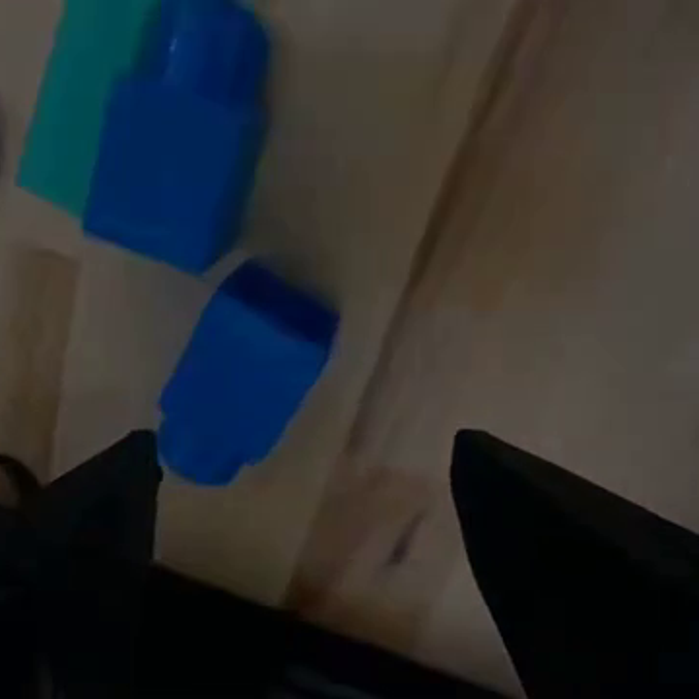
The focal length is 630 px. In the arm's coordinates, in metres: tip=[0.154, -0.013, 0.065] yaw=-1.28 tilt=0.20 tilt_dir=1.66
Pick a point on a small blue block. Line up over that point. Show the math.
Small blue block: pixel (251, 362)
Where the gripper would land: (345, 341)
Error right in the picture ≈ -0.021 m
Error up in the picture ≈ 0.002 m
Picture right, in the arm's axes = (cos(yaw), sin(yaw)) = (cos(-1.28), sin(-1.28)) = (0.287, -0.958)
Picture up, in the arm's axes = (-sin(yaw), cos(yaw)) = (0.958, 0.287)
Move = error right * picture right + error up * picture up = -0.021 * (0.287, -0.958) + 0.002 * (0.958, 0.287) = (-0.004, 0.021) m
Target = tip + move = (0.154, -0.013) + (-0.004, 0.021) = (0.150, 0.008) m
Distance to move = sqrt((-0.004)^2 + 0.021^2) = 0.021 m
Already lined up (within 0.02 m)? 0.021 >= 0.02, so no
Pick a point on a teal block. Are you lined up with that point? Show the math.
Teal block: pixel (101, 30)
Where the gripper would land: (345, 341)
Error right in the picture ≈ -0.059 m
Error up in the picture ≈ 0.080 m
Picture right, in the arm's axes = (cos(yaw), sin(yaw)) = (cos(-1.28), sin(-1.28)) = (0.287, -0.958)
Picture up, in the arm's axes = (-sin(yaw), cos(yaw)) = (0.958, 0.287)
Move = error right * picture right + error up * picture up = -0.059 * (0.287, -0.958) + 0.080 * (0.958, 0.287) = (0.060, 0.079) m
Target = tip + move = (0.154, -0.013) + (0.060, 0.079) = (0.214, 0.066) m
Distance to move = sqrt(0.060^2 + 0.079^2) = 0.099 m
Lined up (within 0.02 m)? 0.099 >= 0.02, so no
